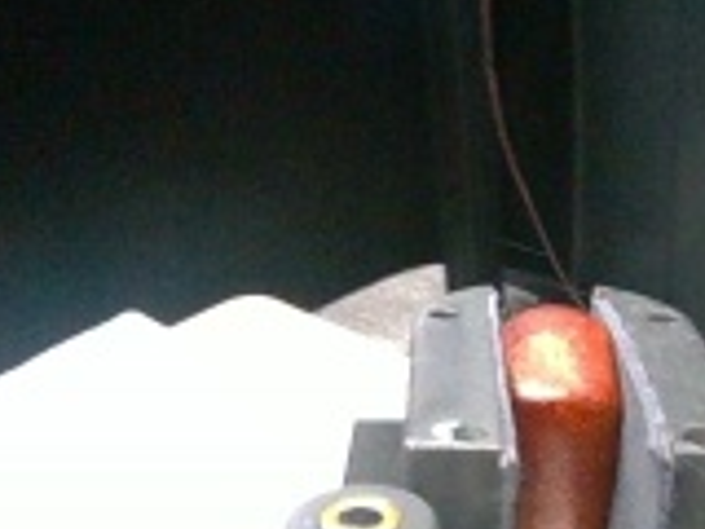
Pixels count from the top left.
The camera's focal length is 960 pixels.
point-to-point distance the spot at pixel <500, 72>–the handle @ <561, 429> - 157 centimetres
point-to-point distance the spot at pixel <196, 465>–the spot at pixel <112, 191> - 85 centimetres
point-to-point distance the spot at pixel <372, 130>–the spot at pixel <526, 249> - 36 centimetres
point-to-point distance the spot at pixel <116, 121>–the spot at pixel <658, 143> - 82 centimetres
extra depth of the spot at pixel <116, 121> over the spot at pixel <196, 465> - 77 centimetres
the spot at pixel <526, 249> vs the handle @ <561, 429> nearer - the handle @ <561, 429>
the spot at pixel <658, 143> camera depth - 149 centimetres
